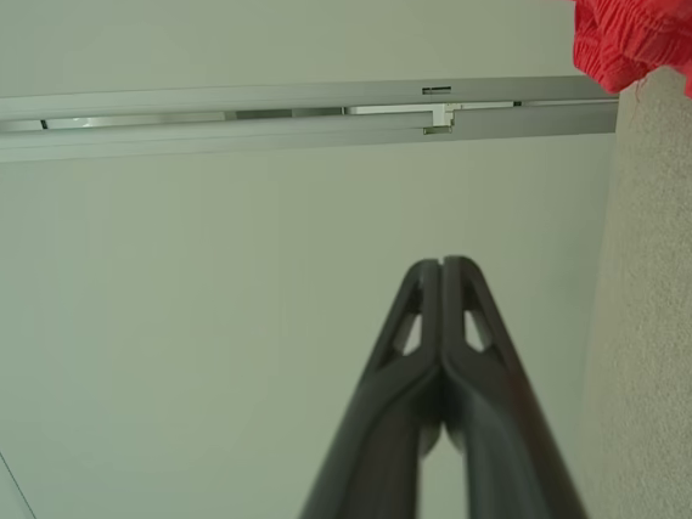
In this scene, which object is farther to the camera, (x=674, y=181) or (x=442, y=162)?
(x=442, y=162)

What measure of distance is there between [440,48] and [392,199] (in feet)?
0.630

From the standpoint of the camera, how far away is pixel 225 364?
34.70 inches

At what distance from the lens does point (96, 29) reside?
2.219 ft

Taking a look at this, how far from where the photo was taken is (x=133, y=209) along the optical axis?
30.70 inches

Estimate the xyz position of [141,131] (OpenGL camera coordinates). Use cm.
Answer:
(-23.5, 15.0, -72.2)

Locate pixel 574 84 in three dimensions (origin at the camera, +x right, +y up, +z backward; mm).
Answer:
(264, 202, -655)

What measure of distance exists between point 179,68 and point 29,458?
0.679 meters

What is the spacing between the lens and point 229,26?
66.1cm

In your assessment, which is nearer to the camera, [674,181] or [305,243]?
[674,181]

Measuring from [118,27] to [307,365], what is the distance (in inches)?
19.28

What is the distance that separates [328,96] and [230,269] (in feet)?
0.873

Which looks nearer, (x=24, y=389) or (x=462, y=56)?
(x=462, y=56)

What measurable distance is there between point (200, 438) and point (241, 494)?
12.7cm

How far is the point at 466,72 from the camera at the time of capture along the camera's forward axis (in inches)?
26.00

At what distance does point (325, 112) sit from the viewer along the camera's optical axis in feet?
2.305

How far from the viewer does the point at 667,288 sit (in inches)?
11.31

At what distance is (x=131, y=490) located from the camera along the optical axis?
1.015 m

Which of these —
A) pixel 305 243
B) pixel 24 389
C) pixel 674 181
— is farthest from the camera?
pixel 24 389

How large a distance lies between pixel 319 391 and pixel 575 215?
0.440 m

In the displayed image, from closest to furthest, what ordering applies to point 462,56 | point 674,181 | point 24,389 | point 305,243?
1. point 674,181
2. point 462,56
3. point 305,243
4. point 24,389

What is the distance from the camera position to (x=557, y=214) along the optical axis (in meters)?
0.727

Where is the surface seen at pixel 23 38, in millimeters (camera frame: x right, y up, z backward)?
(-353, 245, -689)
